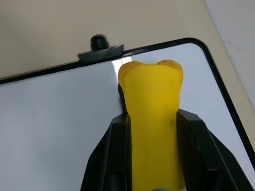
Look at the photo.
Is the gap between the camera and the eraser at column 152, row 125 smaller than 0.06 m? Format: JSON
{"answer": false}
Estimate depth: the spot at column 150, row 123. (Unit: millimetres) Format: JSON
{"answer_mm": 93}
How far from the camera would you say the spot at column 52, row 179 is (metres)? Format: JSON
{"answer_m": 0.104}
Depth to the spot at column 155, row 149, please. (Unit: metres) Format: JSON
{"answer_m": 0.091}
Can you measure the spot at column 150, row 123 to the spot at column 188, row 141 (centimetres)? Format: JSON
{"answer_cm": 2.2}
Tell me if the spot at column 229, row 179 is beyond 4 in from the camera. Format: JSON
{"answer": false}
